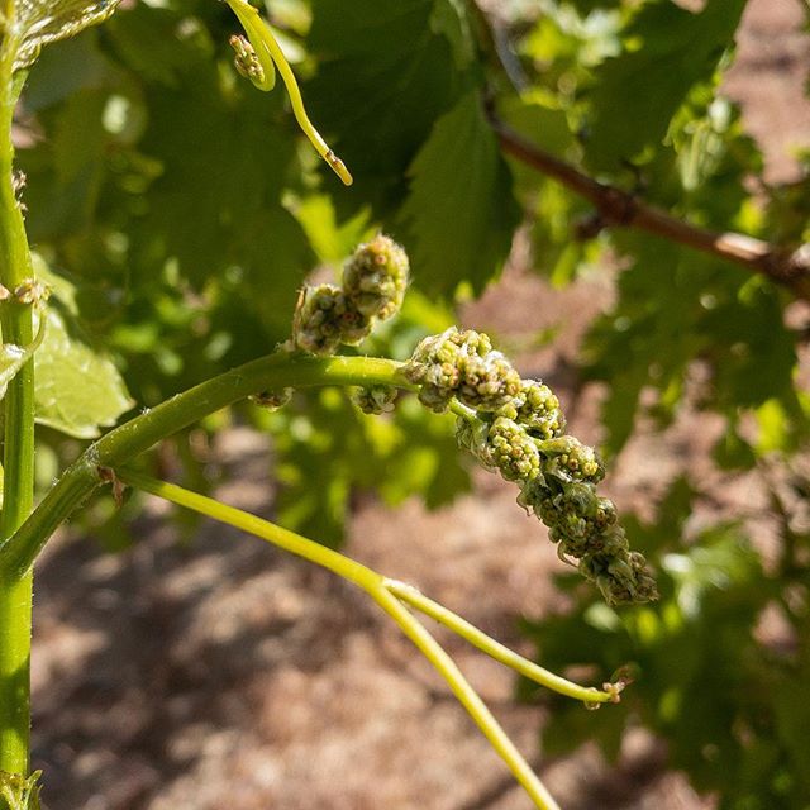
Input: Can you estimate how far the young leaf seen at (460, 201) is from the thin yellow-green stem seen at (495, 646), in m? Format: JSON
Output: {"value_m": 0.162}
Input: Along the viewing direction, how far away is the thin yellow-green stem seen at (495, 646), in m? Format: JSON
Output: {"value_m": 0.243}
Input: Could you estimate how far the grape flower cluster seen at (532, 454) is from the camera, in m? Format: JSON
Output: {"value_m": 0.230}
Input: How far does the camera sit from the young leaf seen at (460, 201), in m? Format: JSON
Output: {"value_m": 0.381}
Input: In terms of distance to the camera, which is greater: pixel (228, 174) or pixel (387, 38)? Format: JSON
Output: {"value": "pixel (228, 174)"}
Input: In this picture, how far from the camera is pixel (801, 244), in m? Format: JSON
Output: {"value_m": 0.421}
